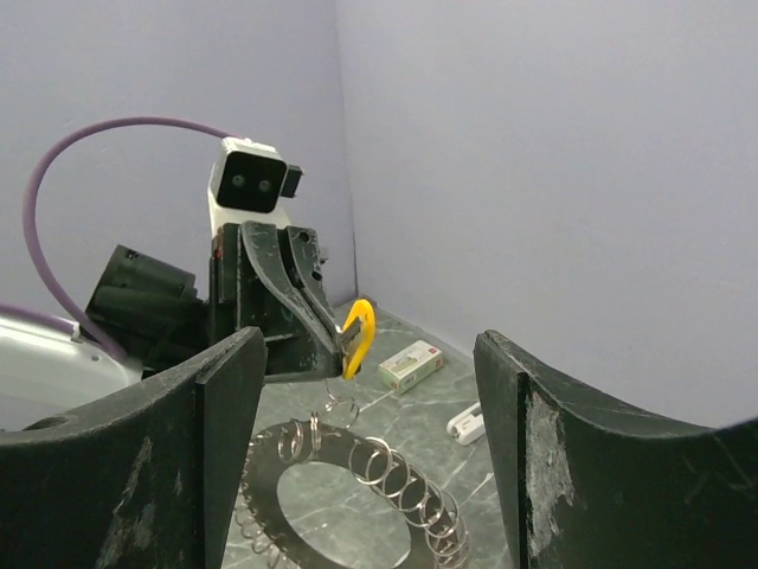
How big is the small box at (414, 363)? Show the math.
Real span ≈ 11.8 cm
Edges: (385, 383), (437, 348)
Span in the image = √((437 − 385)² + (383 − 348)²) = 63 px
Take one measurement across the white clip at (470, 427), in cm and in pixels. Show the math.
Real span ≈ 4.5 cm
Edges: (461, 414), (478, 439)
Span in the image = √((478 − 461)² + (439 − 414)²) = 30 px
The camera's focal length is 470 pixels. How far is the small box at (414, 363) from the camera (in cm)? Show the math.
Depth = focal length × real span ÷ span in the image = 470 × 11.8 ÷ 63 = 88.0 cm
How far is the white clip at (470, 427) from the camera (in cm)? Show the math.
Depth = focal length × real span ÷ span in the image = 470 × 4.5 ÷ 30 = 70.5 cm
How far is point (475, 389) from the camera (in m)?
0.811
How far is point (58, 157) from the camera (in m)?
0.623
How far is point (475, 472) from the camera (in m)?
0.667
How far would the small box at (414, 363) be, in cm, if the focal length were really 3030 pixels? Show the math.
Depth = focal length × real span ÷ span in the image = 3030 × 11.8 ÷ 63 = 567.5 cm
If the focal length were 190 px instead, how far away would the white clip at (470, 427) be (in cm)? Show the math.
Depth = focal length × real span ÷ span in the image = 190 × 4.5 ÷ 30 = 28.5 cm
